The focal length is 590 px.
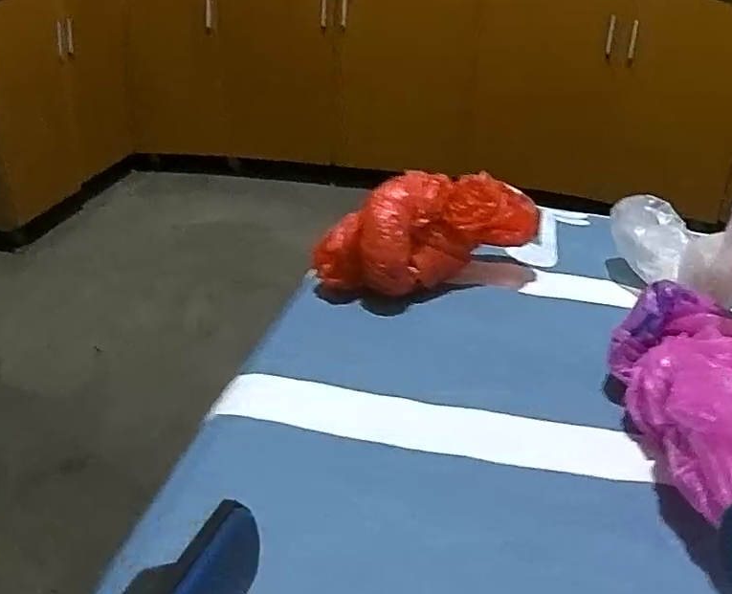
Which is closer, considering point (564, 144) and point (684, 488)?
point (684, 488)

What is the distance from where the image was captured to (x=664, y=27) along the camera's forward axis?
1.217 metres

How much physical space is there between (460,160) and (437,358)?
1390 mm

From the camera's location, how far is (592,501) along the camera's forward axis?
0.647 feet

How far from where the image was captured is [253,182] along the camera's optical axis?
6.024 ft

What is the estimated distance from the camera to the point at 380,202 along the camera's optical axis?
301 millimetres

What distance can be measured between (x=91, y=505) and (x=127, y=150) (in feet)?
4.482

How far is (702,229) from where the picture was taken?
145.4 centimetres

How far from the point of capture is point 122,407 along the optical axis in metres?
0.988

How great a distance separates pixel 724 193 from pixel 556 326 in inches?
55.82

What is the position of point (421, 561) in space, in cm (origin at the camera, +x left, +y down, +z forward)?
(-1.6, 8.7, 18.1)

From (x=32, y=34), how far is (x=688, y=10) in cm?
170.4

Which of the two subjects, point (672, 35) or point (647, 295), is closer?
point (647, 295)

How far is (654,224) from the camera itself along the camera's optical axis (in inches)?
12.42

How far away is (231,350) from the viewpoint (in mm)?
1117

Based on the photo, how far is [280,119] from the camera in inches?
65.89

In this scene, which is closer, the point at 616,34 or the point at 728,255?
the point at 728,255

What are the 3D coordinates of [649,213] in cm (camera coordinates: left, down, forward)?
(-16.6, -5.3, 32.0)

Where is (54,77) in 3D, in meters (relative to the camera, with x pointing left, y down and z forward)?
(0.927, -0.632, 1.446)

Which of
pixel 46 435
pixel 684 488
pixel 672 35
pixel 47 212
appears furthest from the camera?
pixel 47 212

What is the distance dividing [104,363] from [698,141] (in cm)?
150.2

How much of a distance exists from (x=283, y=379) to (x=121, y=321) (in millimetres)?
1068

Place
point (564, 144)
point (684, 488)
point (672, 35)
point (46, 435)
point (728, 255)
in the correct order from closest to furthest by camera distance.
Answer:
point (684, 488) < point (728, 255) < point (46, 435) < point (672, 35) < point (564, 144)
